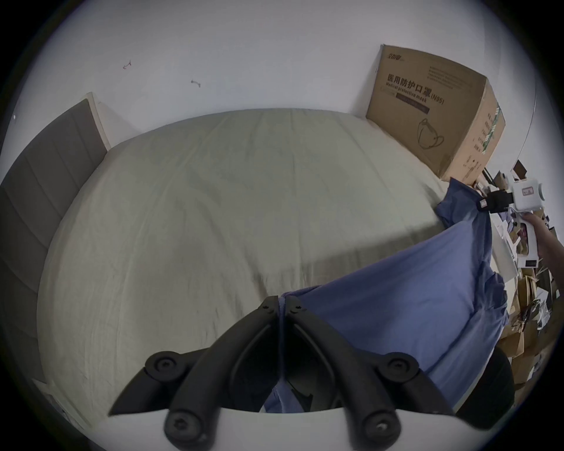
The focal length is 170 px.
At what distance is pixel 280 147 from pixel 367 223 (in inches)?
11.39

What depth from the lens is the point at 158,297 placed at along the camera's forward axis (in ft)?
0.572

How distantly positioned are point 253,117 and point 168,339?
0.715 meters

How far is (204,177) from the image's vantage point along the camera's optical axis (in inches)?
12.62

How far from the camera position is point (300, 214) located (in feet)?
0.888

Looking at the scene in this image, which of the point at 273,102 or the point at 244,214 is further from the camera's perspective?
the point at 273,102

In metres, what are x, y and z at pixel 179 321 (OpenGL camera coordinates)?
(-0.129, -0.120, -0.161)

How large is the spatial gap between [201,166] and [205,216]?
16.4 centimetres

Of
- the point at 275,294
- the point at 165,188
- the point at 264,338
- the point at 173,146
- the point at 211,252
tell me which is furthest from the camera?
the point at 173,146

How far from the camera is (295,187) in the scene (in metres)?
0.311

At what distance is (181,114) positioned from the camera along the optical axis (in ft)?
1.960

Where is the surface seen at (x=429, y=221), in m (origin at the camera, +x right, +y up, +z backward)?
(0.339, 0.011, -0.289)

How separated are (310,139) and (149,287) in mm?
517

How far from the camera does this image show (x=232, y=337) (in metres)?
0.061

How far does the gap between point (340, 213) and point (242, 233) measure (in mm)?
169

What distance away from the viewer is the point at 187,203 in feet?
0.902

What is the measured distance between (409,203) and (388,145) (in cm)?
35.5

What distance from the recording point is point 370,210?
288mm

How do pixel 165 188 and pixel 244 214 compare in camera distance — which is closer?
pixel 244 214

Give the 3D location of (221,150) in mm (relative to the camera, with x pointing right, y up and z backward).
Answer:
(-160, 199, -390)

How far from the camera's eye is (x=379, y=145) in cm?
49.8

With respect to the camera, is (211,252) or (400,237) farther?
(400,237)

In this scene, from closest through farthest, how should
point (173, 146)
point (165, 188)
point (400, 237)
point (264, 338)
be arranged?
point (264, 338) → point (400, 237) → point (165, 188) → point (173, 146)
